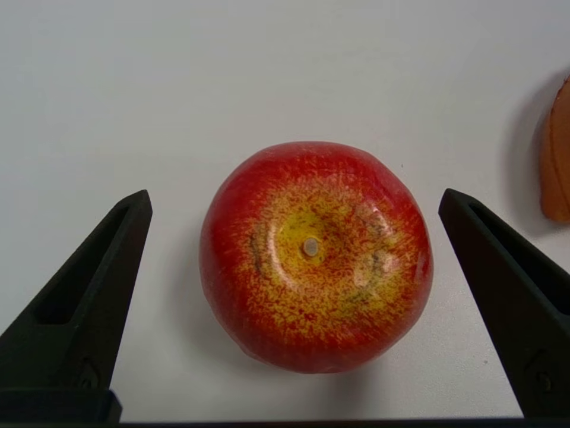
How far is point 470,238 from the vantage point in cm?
10.7

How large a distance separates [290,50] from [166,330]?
0.16 m

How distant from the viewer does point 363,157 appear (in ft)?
0.38

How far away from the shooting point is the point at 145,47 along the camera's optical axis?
0.22 metres

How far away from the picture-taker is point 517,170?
0.622 feet

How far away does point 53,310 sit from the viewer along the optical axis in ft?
0.25

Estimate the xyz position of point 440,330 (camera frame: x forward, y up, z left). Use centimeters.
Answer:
(16.2, -4.9, -6.5)

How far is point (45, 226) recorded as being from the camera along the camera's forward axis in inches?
7.05

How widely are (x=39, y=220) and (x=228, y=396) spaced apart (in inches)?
4.83

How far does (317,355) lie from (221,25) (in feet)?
0.65

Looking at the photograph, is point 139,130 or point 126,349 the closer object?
point 126,349

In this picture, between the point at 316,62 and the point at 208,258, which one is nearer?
the point at 208,258

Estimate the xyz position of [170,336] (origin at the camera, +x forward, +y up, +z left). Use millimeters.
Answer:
(161, -52, 49)

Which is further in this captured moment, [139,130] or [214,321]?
[139,130]

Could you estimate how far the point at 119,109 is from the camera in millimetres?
204

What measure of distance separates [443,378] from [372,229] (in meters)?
0.09

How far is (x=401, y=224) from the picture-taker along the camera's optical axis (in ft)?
0.34

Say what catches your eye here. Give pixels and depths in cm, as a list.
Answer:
- white table (65, 89): 20.9 cm
- glossy red apple (315, 256): 10.2 cm
